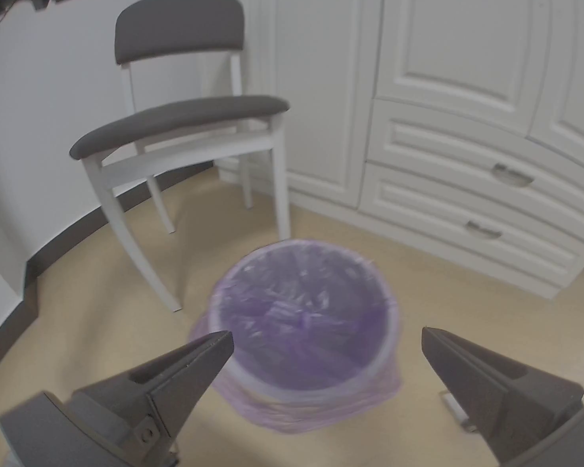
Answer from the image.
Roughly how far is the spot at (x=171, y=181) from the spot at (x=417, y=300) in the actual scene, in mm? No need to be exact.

1281

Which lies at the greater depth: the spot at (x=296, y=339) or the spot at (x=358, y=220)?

spot at (x=358, y=220)

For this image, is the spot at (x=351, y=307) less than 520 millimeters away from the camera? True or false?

true

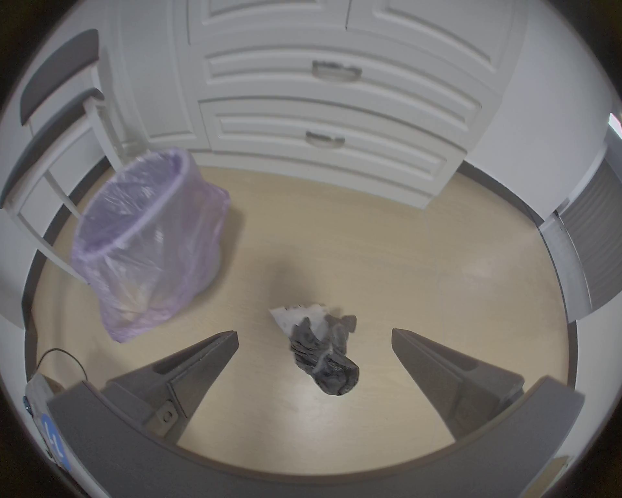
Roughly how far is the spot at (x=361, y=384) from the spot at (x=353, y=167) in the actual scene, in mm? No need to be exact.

555

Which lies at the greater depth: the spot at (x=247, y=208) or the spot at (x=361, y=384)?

spot at (x=247, y=208)

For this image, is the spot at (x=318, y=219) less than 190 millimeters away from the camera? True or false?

false

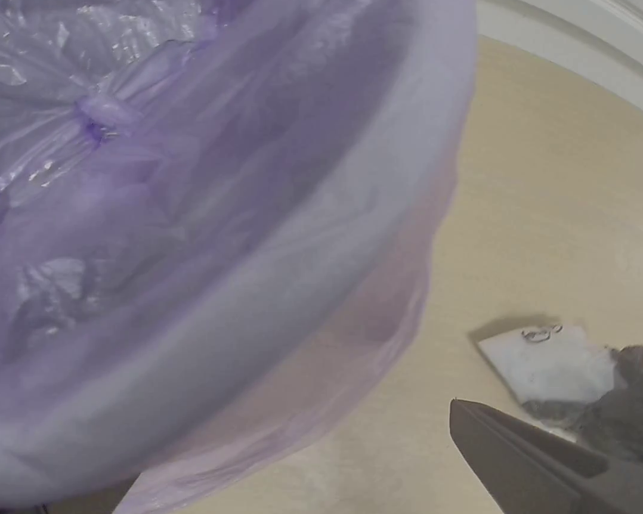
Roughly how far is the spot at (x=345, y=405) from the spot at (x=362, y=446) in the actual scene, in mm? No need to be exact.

40

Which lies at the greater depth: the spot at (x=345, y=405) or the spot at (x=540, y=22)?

spot at (x=540, y=22)

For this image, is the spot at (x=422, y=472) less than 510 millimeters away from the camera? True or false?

true

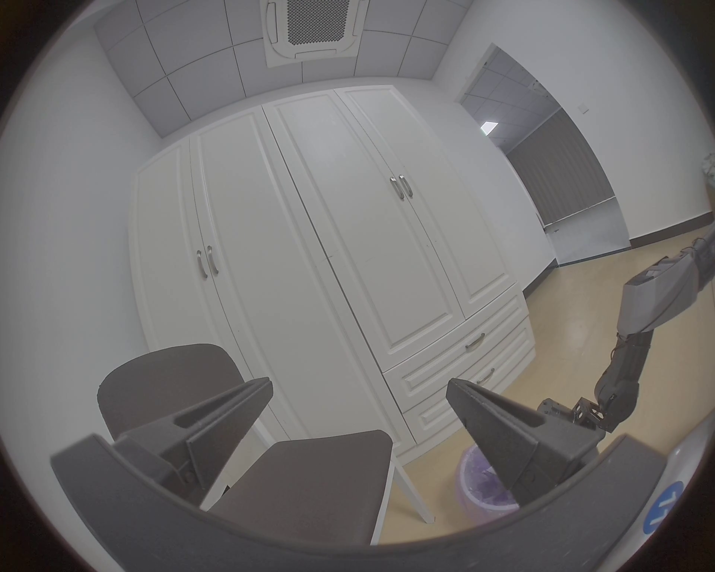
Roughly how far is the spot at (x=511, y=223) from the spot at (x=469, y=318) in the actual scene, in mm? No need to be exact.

1555

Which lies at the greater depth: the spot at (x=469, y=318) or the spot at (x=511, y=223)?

spot at (x=511, y=223)

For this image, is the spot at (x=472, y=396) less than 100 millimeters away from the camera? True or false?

true

